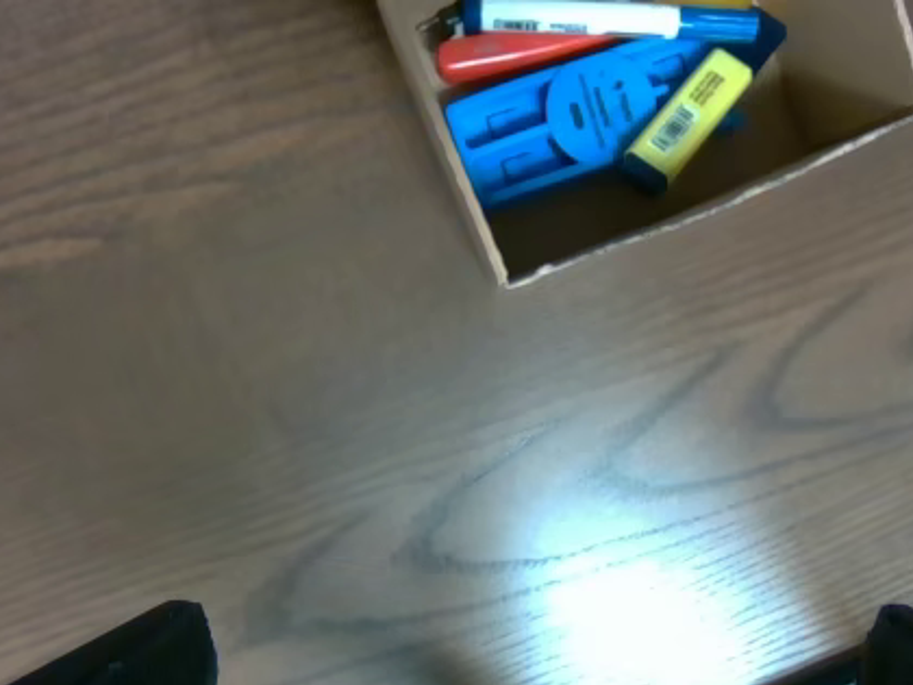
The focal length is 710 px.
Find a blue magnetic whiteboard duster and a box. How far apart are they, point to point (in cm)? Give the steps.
Blue magnetic whiteboard duster: pixel (542, 129), depth ≈ 34.2 cm
Box: pixel (838, 90), depth ≈ 33.5 cm
Difference across the image ≈ 14.2 cm
Depth difference = 34.2 - 33.5 = 0.7 cm
Total distance = √(difference across the image² + depth difference²) = √(14.2² + 0.7²) = 14.2 cm
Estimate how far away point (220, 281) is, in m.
0.362
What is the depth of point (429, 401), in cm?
38.0
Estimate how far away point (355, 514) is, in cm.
38.5
